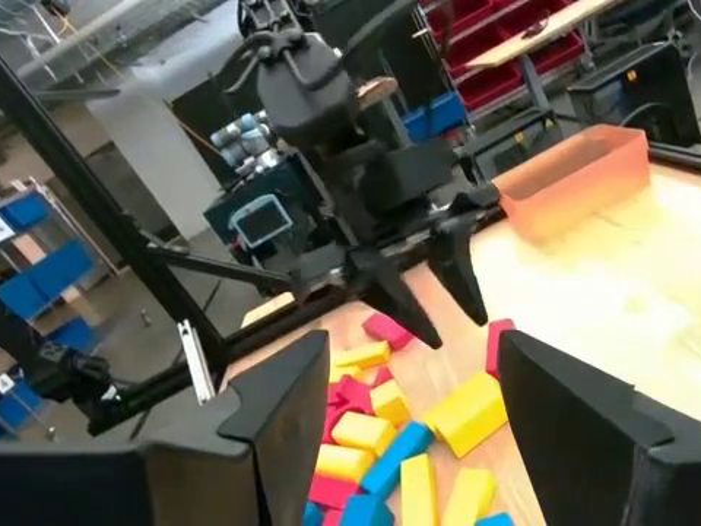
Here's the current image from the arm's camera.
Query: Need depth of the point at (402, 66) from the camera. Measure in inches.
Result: 142.1 inches
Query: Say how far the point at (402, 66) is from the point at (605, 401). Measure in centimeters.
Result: 387.7 centimeters
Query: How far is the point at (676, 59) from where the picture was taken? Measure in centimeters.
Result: 220.8 centimeters
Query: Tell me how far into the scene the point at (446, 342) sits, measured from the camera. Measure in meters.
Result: 0.545 meters
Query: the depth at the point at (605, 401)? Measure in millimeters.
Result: 68 millimeters
